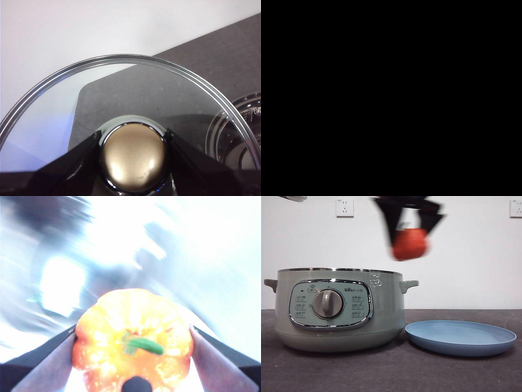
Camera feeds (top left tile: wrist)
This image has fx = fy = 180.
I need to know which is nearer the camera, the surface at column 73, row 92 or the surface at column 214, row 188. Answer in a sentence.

I'd say the surface at column 214, row 188.

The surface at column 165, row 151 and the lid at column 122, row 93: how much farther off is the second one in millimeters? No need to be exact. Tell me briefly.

Roughly 599 mm farther from the camera.

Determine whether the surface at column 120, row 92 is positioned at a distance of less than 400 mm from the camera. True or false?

false

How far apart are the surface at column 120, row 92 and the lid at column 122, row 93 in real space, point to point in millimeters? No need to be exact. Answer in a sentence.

I'd say 9 mm.

